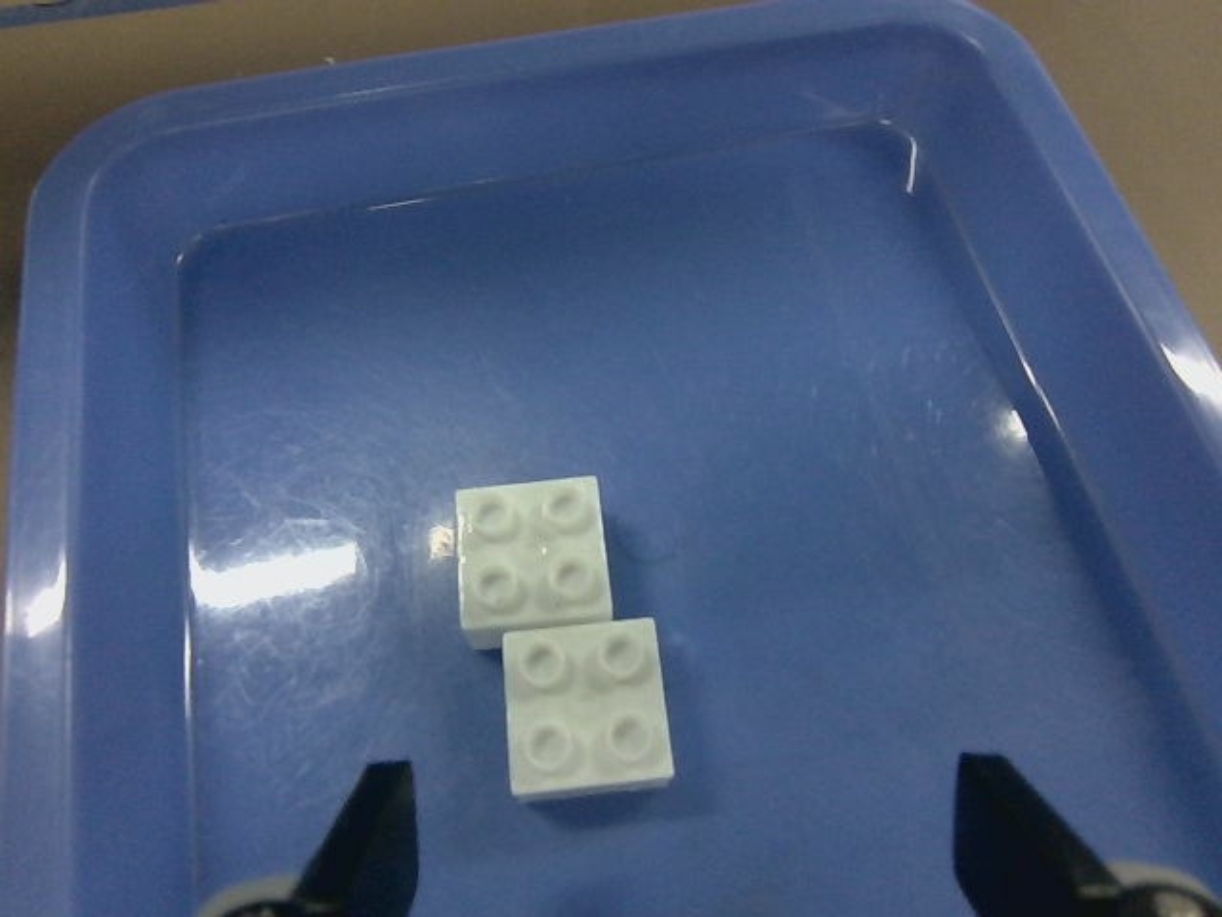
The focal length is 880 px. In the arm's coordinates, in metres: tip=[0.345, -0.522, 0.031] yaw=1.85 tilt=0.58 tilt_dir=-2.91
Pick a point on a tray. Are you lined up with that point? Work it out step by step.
Tray: at (799, 272)
Going straight down, the gripper lands at: (669, 805)
Offset right in the image ≈ 0.041 m
Offset up in the image ≈ 0.136 m
Image right, in the arm's axes = (cos(yaw), sin(yaw)) = (cos(1.85), sin(1.85)) = (-0.276, 0.961)
Image up, in the arm's axes = (-sin(yaw), cos(yaw)) = (-0.961, -0.276)
Move = offset right × image right + offset up × image up = 0.041 × (-0.276, 0.961) + 0.136 × (-0.961, -0.276) = (-0.142, 0.002) m
New position = tip + move = (0.345, -0.522) + (-0.142, 0.002) = (0.203, -0.520) m
Length of the move = √((-0.142)² + 0.002²) = 0.142 m
Lined up (within 0.02 m)? 0.142 ≥ 0.02, so no
